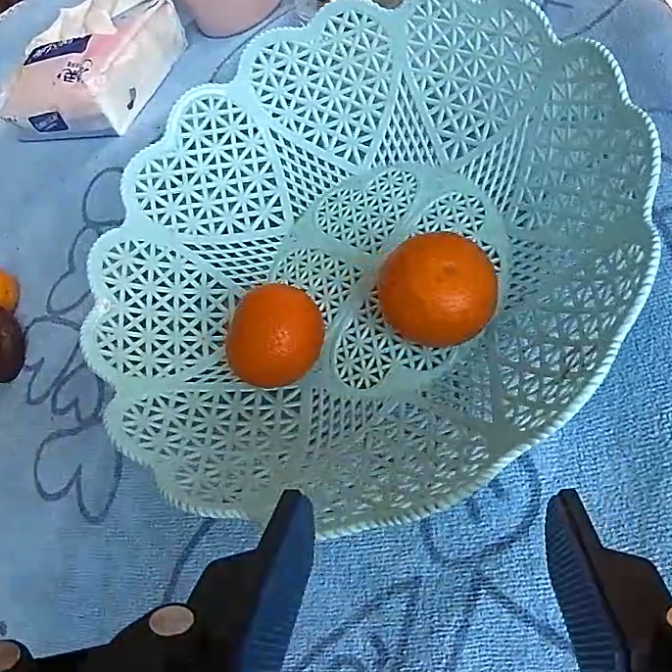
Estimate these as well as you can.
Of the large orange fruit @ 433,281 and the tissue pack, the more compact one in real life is the large orange fruit.
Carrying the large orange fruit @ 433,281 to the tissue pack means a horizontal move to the left in the frame.
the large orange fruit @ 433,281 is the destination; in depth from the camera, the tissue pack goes closer
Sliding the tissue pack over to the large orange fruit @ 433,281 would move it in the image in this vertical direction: down.
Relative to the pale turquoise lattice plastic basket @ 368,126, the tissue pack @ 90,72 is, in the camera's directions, 17.3 cm to the left, 6.6 cm up and 3.6 cm forward.
